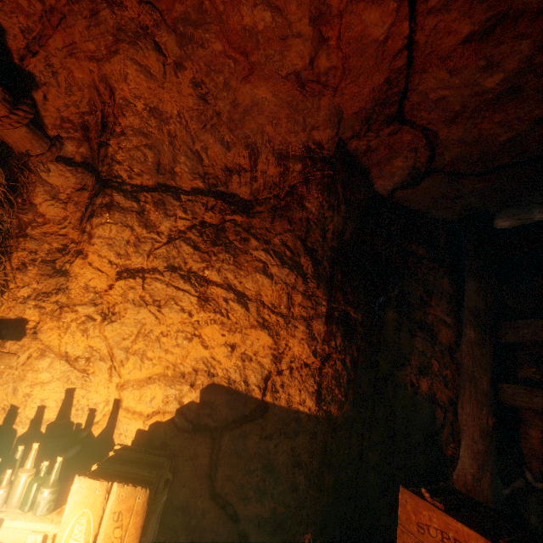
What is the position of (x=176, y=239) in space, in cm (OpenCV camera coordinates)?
(-112, -37, 318)

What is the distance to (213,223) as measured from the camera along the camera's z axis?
328 centimetres

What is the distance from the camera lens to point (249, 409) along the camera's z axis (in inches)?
117

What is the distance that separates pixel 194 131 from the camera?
9.61 ft

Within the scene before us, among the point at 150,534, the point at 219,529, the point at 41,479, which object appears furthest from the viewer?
the point at 219,529

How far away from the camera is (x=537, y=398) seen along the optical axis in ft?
9.06

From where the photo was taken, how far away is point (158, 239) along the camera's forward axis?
3.13 m

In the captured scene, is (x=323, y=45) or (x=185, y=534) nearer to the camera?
(x=323, y=45)

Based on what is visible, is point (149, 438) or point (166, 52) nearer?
point (166, 52)

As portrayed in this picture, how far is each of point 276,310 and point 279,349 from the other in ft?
1.43

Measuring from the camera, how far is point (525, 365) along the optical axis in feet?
10.6

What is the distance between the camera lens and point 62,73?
2.53m

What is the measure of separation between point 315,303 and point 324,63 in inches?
89.9

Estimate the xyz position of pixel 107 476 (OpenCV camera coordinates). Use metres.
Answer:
(-1.34, 1.67, 2.21)

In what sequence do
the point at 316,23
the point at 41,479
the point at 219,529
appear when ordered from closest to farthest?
the point at 316,23
the point at 41,479
the point at 219,529

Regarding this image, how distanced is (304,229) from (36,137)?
282cm

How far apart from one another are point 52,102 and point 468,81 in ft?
12.1

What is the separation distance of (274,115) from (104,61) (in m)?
1.55

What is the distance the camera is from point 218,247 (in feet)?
10.5

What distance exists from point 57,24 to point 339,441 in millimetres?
4682

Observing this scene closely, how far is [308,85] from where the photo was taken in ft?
7.74

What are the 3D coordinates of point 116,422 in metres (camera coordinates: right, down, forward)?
(-1.71, 1.66, 3.00)

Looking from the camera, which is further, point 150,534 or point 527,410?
point 527,410
